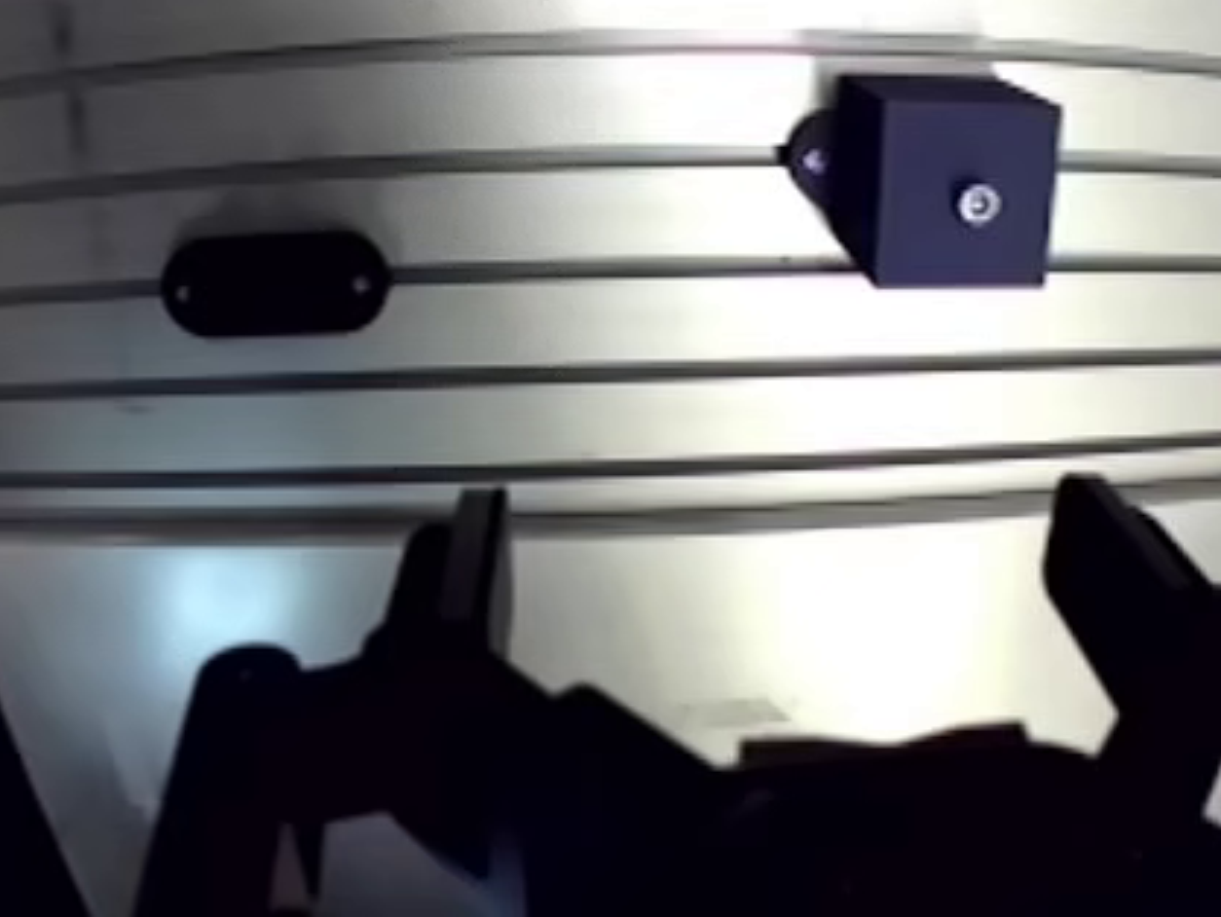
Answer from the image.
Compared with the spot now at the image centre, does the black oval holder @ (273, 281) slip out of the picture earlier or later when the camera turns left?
Later
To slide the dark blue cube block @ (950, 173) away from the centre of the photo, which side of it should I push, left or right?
Left
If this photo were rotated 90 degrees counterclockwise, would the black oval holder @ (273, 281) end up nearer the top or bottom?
Bottom
